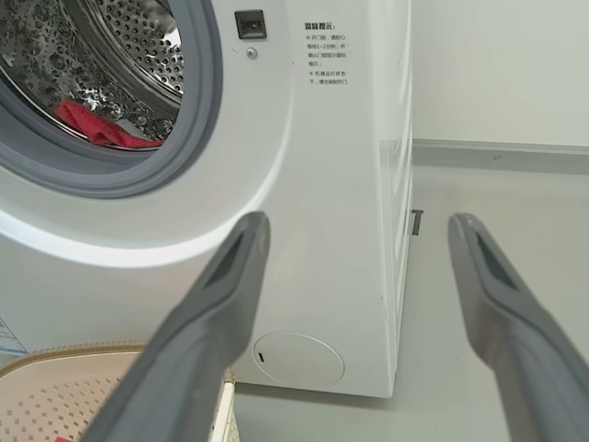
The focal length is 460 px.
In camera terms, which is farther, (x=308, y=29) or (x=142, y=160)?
(x=142, y=160)

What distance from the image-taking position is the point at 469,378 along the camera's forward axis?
58.0cm

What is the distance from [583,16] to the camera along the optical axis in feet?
2.331

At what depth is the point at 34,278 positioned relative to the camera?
558 mm

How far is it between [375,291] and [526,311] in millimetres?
369

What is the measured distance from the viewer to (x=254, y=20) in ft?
1.060

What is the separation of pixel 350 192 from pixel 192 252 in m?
0.181

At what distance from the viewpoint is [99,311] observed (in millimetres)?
565

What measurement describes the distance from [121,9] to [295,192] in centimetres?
51.4

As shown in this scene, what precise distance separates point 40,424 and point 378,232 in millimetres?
444

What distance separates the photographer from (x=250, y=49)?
1.106ft

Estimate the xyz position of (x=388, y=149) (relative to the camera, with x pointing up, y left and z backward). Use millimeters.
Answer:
(63, -84, -400)

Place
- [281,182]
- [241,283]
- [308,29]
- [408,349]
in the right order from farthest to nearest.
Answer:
[408,349] → [281,182] → [308,29] → [241,283]

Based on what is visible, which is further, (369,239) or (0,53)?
(0,53)

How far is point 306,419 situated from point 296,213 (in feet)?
0.970

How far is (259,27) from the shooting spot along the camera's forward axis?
0.326 m

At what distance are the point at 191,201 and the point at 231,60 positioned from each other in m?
0.151

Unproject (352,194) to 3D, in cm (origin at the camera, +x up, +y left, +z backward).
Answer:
(2.2, -4.8, -37.5)

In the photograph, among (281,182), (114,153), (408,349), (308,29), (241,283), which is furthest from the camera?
(408,349)

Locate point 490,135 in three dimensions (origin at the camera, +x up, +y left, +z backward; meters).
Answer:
(0.176, -0.404, -0.904)

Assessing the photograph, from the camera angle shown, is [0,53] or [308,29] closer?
[308,29]

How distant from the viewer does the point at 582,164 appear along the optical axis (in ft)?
3.058

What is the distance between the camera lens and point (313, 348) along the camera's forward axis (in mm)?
513
